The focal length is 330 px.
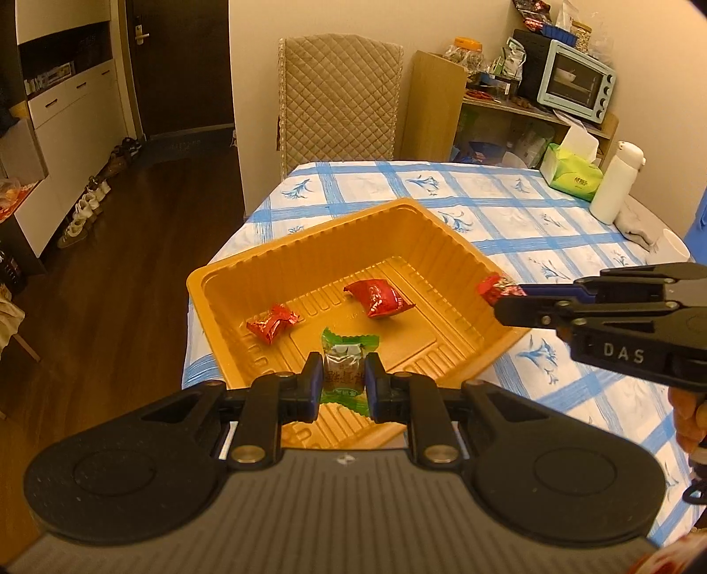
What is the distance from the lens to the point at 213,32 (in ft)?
6.324

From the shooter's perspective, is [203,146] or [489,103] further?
[203,146]

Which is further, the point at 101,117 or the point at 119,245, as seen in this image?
the point at 101,117

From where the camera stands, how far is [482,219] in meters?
0.489

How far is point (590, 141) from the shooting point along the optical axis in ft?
1.735

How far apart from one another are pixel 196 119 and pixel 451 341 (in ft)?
9.841

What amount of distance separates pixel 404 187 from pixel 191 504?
1.788 ft

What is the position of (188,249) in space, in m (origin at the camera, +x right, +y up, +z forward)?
(-0.769, 0.146, 1.480)

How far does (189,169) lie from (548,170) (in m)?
2.177

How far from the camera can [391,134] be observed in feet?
3.729

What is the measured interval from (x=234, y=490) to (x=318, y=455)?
0.019m

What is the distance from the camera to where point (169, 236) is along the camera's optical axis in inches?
60.73

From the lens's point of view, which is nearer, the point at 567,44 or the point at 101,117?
the point at 567,44

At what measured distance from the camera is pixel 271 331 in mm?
303

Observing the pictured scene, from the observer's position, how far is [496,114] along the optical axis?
1326mm

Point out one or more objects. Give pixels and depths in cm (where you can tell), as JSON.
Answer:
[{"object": "white bottle", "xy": [616, 181], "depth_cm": 48.1}, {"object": "green-wrapped candy", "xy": [347, 353], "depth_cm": 14.5}, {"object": "blue-checked cloth", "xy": [507, 212], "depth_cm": 51.7}, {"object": "grey cloth", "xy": [636, 223]}, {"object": "quilted chair", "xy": [337, 97], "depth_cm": 101.6}, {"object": "orange plastic tray", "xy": [220, 287], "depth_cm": 29.6}]

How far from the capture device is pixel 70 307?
3.809ft

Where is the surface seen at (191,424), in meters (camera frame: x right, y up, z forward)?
(-0.038, -0.035, 0.069)
